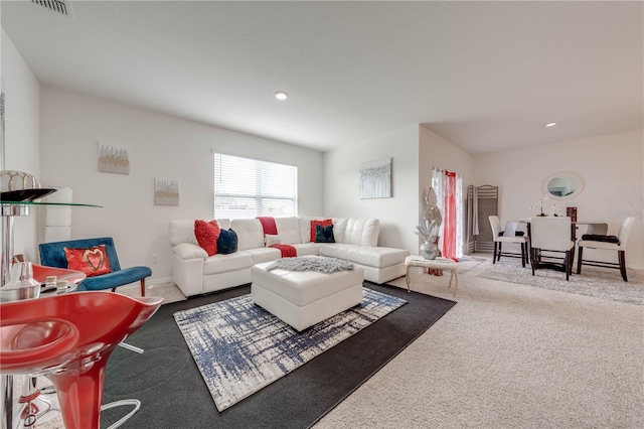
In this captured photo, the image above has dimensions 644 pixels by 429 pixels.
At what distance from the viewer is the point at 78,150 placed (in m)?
2.84

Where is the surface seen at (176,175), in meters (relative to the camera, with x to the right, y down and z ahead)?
(-2.25, -0.60, 3.56)

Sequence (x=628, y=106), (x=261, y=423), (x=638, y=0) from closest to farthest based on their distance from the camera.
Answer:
1. (x=261, y=423)
2. (x=638, y=0)
3. (x=628, y=106)

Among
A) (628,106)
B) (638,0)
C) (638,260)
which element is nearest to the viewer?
(638,0)

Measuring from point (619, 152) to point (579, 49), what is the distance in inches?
160

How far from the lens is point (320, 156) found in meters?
5.56

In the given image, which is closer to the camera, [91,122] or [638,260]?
[91,122]

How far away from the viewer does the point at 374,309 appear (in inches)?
97.9

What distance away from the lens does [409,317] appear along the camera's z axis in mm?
2322

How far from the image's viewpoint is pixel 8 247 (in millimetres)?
866

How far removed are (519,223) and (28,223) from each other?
24.4 ft

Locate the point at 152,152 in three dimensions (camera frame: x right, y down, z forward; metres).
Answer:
(-2.47, -0.90, 3.35)

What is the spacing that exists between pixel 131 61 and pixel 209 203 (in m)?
2.10

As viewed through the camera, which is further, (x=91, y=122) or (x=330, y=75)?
(x=91, y=122)

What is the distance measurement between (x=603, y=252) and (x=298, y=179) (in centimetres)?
621

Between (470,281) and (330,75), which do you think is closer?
(330,75)

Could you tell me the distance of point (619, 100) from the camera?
3004 millimetres

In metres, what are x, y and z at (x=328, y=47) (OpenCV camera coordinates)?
(0.06, -1.47, 2.03)

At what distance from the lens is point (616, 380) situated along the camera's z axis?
147 cm

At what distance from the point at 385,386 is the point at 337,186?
414 centimetres

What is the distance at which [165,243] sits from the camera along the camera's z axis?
3.46m

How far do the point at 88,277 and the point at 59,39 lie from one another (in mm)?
2121

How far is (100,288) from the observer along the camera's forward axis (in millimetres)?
2086
